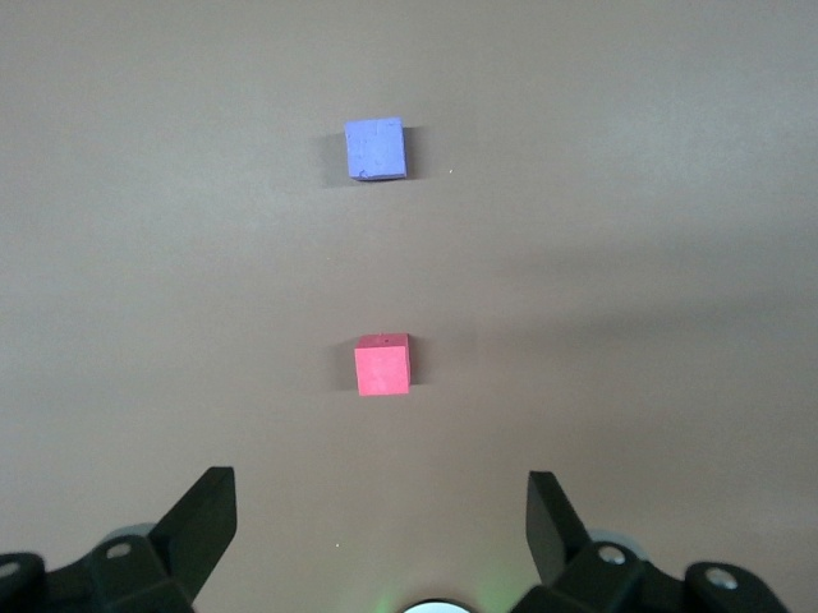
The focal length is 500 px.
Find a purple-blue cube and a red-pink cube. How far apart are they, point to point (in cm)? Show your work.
Purple-blue cube: pixel (376, 158), depth ≈ 53.8 cm
Red-pink cube: pixel (381, 354), depth ≈ 58.0 cm
Difference in the image plane ≈ 21.6 cm
Depth difference = 58.0 - 53.8 = 4.2 cm
Total distance = √(difference in the image plane² + depth difference²) = √(21.6² + 4.2²) = 22.0 cm
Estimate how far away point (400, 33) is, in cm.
56.4
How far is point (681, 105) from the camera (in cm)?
57.3
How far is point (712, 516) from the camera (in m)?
0.678
